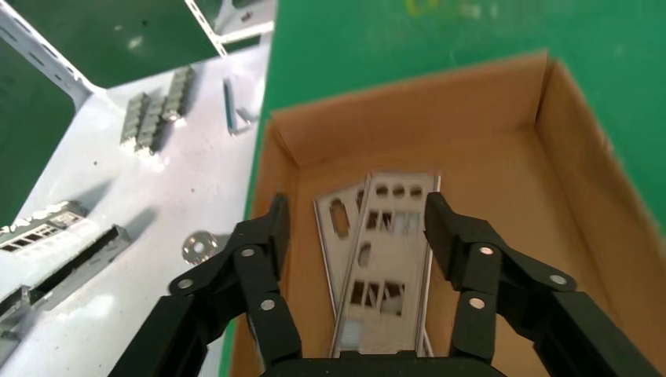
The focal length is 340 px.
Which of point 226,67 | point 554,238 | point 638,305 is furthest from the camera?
point 226,67

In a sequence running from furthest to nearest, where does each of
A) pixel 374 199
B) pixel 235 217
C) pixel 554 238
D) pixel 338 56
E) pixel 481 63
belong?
pixel 235 217 > pixel 338 56 > pixel 481 63 > pixel 374 199 > pixel 554 238

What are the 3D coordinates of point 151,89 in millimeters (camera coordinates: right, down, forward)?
(-337, -192, 627)

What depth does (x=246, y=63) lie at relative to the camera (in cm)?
57.9

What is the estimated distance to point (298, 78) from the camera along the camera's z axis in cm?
32.9

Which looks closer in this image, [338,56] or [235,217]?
[338,56]

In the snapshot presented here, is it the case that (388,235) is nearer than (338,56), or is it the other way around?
(388,235)

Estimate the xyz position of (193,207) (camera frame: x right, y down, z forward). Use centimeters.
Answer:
(-18.2, 1.9, 44.3)

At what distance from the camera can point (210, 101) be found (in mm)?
550

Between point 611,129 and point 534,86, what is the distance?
0.06 metres

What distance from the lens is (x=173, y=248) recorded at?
0.42m

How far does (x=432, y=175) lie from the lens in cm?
21.9

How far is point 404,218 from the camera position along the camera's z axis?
211 millimetres

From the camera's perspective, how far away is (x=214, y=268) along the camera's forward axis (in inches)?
4.36

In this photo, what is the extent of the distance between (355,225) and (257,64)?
0.44m

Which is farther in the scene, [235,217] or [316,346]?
[235,217]

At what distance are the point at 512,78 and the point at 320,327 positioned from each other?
0.604 ft

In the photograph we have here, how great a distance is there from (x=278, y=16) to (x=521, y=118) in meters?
0.30

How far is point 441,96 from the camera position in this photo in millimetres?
211

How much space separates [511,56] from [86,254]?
0.51 metres

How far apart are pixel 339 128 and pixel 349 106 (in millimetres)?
19

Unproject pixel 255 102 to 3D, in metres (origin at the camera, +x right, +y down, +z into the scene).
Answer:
(-0.118, -0.137, 0.516)

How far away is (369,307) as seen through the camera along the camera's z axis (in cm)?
19.2
